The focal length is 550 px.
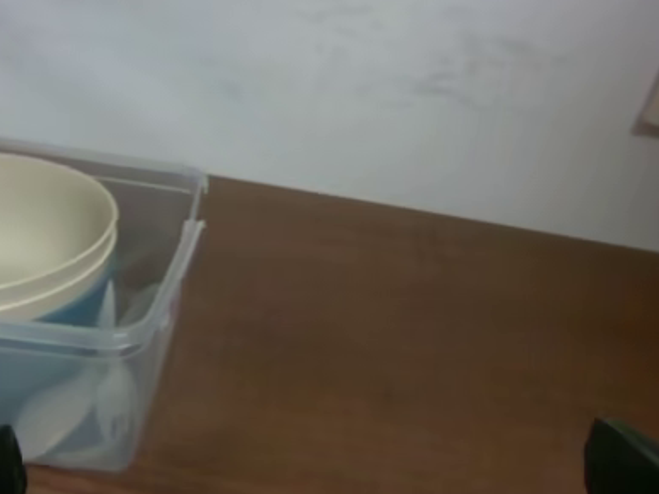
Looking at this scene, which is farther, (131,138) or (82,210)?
(131,138)

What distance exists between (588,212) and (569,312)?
0.188 m

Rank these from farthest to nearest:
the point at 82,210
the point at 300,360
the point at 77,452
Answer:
the point at 300,360 → the point at 82,210 → the point at 77,452

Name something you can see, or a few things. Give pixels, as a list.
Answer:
- clear plastic rectangular bin [150,356]

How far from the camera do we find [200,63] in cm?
56.1

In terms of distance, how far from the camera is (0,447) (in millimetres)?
84

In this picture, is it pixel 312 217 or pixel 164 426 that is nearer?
pixel 164 426

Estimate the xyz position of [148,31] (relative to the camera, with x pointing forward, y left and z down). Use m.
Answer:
(0.545, 0.182, -0.217)

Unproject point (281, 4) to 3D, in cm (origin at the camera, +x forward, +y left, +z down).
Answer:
(53.4, 4.7, -23.5)

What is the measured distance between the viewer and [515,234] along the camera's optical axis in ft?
2.064

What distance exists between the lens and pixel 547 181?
62.4cm

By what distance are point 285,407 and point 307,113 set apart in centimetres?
34.9

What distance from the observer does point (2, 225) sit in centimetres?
35.1

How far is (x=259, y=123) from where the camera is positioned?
592 millimetres

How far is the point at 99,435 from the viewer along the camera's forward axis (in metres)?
0.250

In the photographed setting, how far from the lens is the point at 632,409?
39.8 cm

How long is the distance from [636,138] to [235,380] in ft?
1.638

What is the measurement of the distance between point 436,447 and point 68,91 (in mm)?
508
